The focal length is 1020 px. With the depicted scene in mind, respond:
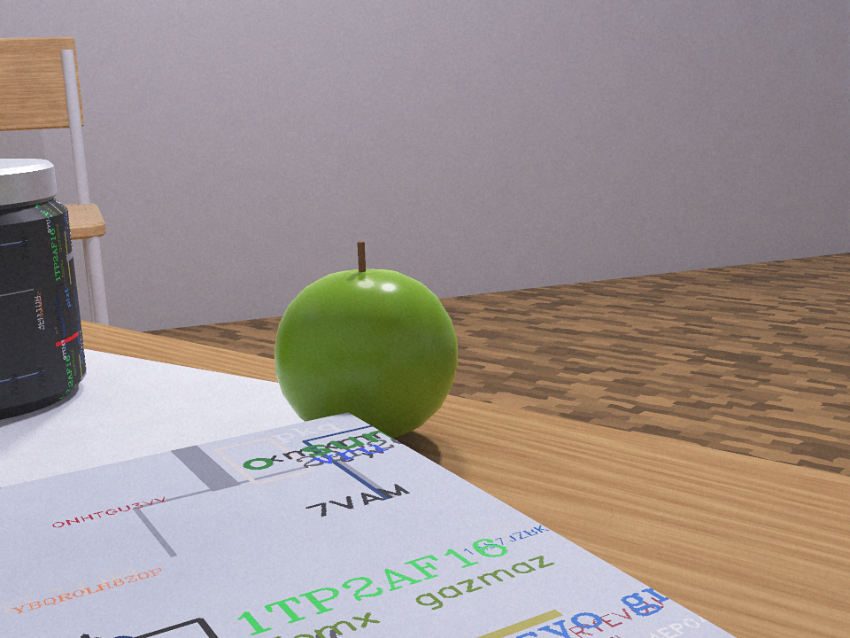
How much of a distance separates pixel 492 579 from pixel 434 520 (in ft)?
0.104

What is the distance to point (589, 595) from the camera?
20.1 centimetres

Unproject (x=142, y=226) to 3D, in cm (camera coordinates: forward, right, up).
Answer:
(305.5, -84.8, 27.7)

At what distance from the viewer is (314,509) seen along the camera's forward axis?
9.70 inches

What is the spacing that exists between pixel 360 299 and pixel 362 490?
0.294ft

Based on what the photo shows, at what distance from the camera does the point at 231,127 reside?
3084 mm

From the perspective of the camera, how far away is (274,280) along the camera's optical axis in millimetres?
3229

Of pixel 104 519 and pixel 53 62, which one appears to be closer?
pixel 104 519

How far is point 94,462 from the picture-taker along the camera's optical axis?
34.6 cm

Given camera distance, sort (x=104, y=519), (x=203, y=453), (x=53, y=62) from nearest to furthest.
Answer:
(x=104, y=519) < (x=203, y=453) < (x=53, y=62)

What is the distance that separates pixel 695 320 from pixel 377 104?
118.9cm

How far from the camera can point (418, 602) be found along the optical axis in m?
0.201

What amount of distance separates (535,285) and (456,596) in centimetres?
337.3

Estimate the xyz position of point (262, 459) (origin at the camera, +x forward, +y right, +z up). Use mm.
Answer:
(280, -45, -39)

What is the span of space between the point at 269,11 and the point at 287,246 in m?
0.712

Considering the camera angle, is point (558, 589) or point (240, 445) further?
point (240, 445)

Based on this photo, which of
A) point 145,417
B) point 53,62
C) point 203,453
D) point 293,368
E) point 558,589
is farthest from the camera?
point 53,62

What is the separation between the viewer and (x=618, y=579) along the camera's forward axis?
20.7cm

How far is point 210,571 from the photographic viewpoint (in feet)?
0.712

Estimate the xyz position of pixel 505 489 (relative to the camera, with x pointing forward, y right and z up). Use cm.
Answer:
(31.8, 2.5, -5.3)

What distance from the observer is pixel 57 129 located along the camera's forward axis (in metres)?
2.919

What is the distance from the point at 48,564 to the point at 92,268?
2005 millimetres

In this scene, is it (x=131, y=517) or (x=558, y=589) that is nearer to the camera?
(x=558, y=589)
